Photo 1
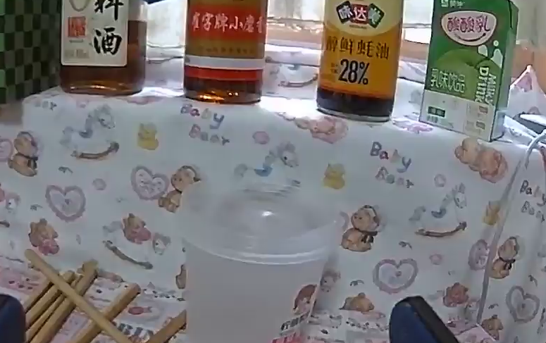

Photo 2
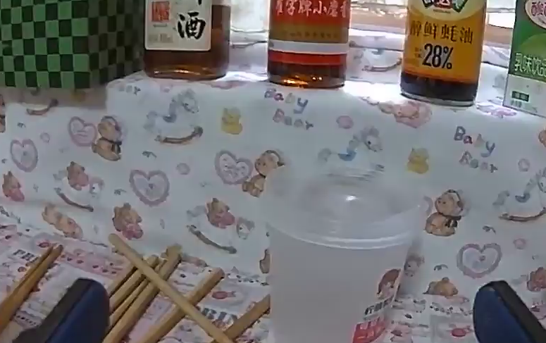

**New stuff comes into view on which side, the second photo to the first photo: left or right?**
right

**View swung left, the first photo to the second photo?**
yes

